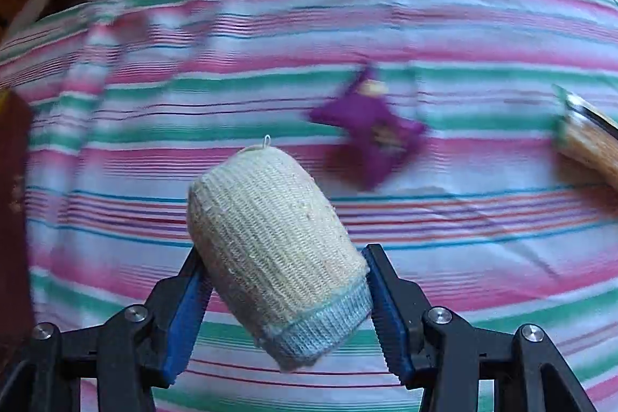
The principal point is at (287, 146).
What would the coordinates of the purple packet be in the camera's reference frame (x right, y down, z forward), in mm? (48, -15, 188)
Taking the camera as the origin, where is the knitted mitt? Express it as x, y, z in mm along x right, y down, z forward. (-2, 28, 93)
